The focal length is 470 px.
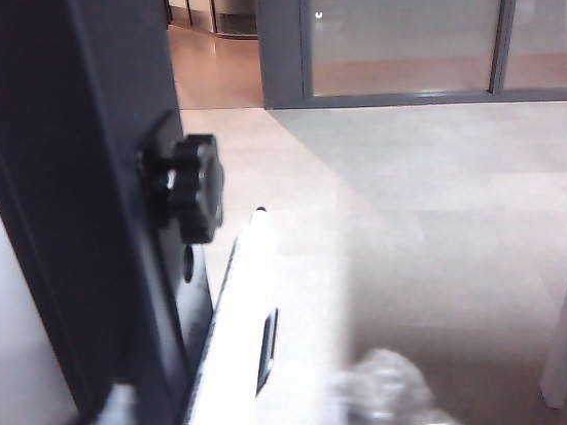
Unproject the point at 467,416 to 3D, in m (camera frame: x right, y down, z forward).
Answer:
(0.400, 0.443, 1.045)

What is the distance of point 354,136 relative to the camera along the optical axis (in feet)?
7.864

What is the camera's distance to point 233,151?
7.653ft

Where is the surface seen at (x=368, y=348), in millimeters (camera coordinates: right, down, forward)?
(218, 348, 1216)

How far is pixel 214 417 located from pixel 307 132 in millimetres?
2426

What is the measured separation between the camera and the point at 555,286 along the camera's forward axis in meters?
1.367

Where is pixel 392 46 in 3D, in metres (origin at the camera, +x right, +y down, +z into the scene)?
(0.603, -0.918, 2.598)

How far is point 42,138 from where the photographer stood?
0.079 metres

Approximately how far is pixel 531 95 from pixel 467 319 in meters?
1.876

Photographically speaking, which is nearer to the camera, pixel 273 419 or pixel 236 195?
pixel 273 419

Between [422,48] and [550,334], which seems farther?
[422,48]

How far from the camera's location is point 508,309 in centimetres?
130.2

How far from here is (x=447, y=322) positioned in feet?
4.186

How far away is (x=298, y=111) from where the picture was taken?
2.765 meters

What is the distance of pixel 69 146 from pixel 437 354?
1.241m

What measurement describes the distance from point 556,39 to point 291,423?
8.040 feet

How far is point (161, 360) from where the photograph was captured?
100mm

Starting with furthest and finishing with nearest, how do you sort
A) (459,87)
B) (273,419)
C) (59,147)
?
1. (459,87)
2. (273,419)
3. (59,147)

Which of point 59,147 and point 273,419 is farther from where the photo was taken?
point 273,419

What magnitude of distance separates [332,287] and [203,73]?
6.751 feet

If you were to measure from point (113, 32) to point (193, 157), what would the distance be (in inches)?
1.12

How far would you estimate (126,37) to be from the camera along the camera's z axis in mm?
83

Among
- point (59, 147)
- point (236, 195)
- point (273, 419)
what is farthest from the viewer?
point (236, 195)
